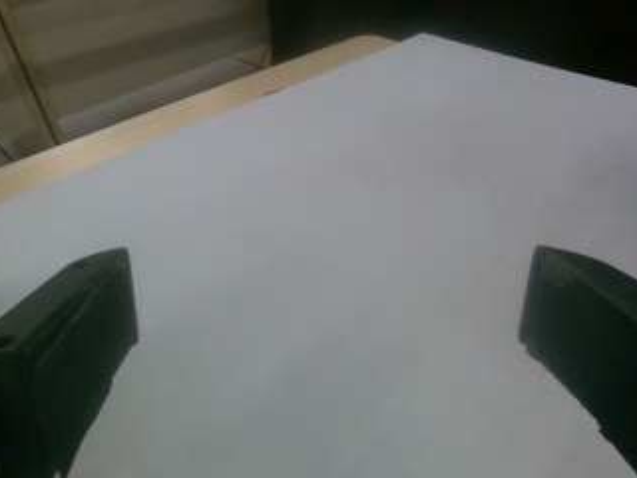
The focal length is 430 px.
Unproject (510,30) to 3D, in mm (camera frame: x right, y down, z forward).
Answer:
(338, -369, 791)

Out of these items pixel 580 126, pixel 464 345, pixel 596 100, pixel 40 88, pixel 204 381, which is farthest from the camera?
pixel 40 88

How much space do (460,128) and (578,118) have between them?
0.118 meters

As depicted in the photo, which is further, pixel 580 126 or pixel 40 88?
pixel 40 88

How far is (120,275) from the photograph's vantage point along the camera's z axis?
3.32 inches

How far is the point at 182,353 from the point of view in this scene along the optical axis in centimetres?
23.4

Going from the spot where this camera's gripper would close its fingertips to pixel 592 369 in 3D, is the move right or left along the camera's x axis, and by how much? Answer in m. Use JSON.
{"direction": "right", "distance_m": 0.049}

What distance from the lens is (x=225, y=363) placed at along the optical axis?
231mm

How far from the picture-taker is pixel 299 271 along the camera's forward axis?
282 mm

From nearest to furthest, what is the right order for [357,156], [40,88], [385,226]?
1. [385,226]
2. [357,156]
3. [40,88]

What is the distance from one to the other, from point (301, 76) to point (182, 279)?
383 mm

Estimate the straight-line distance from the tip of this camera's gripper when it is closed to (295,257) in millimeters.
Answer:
178

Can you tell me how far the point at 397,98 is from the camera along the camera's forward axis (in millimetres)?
473

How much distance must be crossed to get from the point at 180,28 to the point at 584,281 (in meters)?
1.691

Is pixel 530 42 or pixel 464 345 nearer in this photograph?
pixel 464 345

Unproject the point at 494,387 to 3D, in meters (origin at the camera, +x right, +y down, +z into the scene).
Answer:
(0.089, 0.075, 0.226)

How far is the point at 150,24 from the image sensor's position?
1411 millimetres

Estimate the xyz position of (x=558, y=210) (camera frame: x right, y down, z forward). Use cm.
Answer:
(17.7, -2.1, 33.5)

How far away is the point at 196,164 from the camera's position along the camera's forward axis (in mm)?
373

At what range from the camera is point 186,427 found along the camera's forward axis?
0.204 m

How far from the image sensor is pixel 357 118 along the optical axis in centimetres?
43.7

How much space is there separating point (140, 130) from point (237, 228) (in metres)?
0.229

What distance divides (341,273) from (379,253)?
3.2cm

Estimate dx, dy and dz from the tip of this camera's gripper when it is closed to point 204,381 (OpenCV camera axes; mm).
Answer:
(-61, 67, 109)

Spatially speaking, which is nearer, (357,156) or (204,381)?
(204,381)

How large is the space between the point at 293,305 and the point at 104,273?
187 millimetres

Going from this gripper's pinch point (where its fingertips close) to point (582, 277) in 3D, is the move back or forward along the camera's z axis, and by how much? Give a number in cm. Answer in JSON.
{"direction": "back", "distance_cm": 3.2}
